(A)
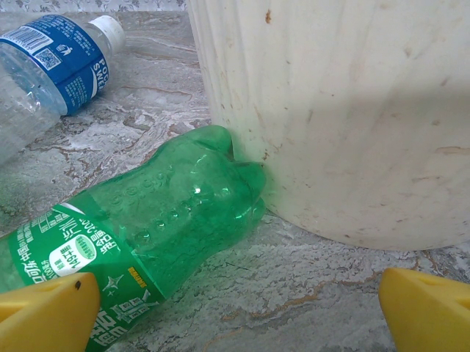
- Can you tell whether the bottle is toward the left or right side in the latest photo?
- Left
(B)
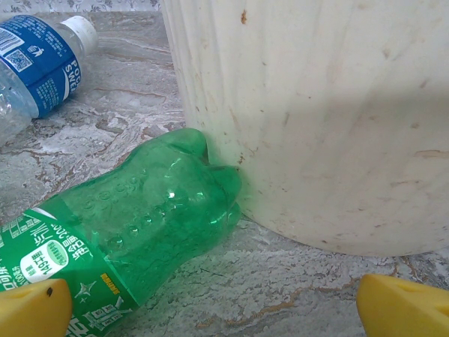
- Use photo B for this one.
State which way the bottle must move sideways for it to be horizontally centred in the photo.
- Right
